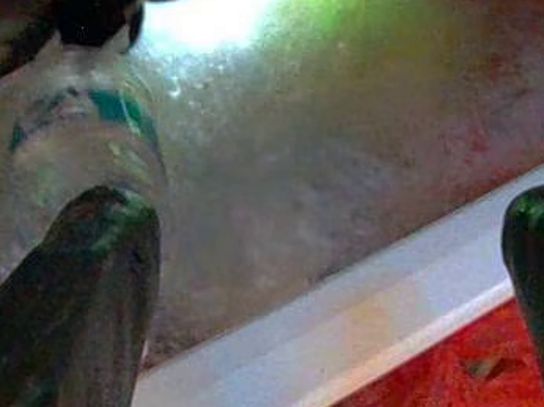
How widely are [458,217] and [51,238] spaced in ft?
0.573

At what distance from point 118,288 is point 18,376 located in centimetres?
2.0

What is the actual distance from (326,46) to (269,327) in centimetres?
18.4

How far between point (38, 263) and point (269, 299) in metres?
0.150

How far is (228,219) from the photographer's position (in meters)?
0.250

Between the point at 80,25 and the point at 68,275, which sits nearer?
the point at 68,275

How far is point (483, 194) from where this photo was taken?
0.243 metres

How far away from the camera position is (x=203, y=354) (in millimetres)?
203

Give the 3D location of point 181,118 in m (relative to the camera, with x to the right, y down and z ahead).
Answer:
(-0.042, -0.040, 0.301)

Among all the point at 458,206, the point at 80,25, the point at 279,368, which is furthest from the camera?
the point at 80,25

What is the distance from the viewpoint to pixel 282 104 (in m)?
0.303

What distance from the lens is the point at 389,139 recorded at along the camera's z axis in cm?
27.6

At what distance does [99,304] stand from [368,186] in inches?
7.64

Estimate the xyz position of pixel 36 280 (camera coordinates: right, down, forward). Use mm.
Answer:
(-27, 9, 74)

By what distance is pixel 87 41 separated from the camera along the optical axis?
1.024ft

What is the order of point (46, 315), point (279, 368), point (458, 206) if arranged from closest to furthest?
point (46, 315)
point (279, 368)
point (458, 206)

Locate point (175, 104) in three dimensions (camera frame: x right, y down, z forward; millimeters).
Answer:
(-47, -49, 312)

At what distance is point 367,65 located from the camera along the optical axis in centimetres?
32.1

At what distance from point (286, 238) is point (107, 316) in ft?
0.550

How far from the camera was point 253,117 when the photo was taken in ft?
0.975

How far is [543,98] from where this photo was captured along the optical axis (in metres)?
0.284

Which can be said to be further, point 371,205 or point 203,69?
point 203,69

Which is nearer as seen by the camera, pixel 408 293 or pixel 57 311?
pixel 57 311
